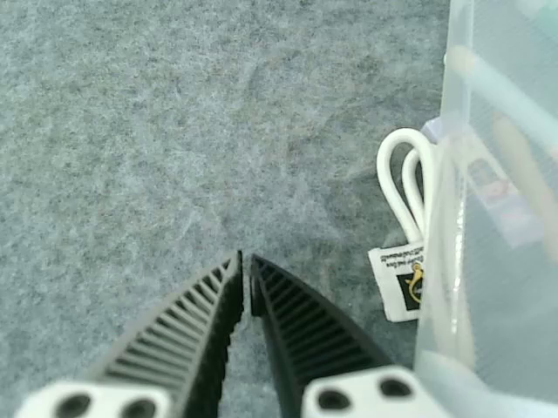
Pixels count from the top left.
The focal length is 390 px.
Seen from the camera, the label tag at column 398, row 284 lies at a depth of 141 mm.
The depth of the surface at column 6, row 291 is 166 mm.
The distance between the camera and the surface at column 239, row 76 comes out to 175 mm.
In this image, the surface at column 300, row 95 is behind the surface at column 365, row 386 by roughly 96 mm.
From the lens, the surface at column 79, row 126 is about 187 mm away.
